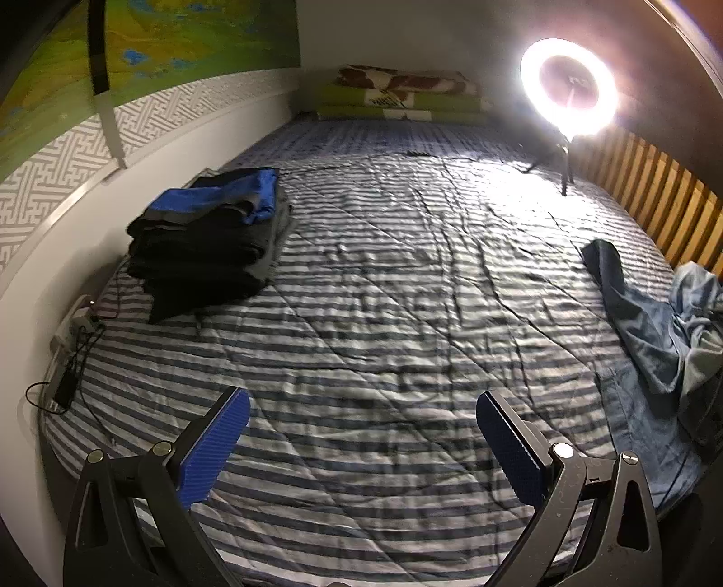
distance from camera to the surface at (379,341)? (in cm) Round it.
It's roughly 33cm from the lens.

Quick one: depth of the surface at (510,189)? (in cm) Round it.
The depth is 59cm.

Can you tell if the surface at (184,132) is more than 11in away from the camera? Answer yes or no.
Yes.

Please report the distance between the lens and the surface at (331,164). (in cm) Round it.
Close to 74cm.

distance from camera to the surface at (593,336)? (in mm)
The camera is 297mm from the surface at (593,336).

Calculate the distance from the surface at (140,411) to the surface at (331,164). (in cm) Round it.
~76cm

